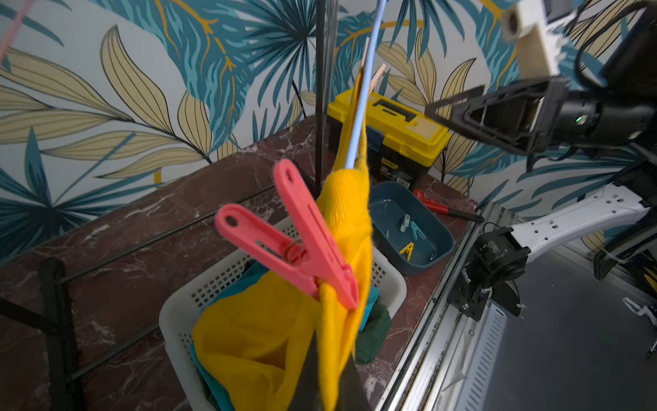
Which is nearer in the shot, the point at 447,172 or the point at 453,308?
the point at 453,308

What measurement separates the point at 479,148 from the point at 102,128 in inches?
38.60

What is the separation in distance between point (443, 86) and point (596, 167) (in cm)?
41.7

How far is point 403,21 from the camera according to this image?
677mm

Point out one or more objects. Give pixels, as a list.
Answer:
- blue hanger [361,106]

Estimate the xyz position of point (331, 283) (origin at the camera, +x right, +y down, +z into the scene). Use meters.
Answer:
(0.001, 0.025, 0.078)

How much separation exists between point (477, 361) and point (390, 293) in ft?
0.723

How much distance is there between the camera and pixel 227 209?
0.240ft

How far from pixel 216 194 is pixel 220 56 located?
1.139 feet

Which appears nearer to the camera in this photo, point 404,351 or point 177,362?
point 177,362

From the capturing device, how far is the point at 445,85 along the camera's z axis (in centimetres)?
68.2

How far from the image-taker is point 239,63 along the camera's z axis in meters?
0.665

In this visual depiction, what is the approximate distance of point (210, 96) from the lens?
646 mm

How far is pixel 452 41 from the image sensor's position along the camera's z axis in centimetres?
62.1

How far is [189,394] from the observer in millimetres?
291

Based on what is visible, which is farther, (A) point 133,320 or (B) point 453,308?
(B) point 453,308

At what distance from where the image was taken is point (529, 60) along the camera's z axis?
0.815 feet

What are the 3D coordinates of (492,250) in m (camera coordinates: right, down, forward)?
(0.334, 0.087, 0.466)
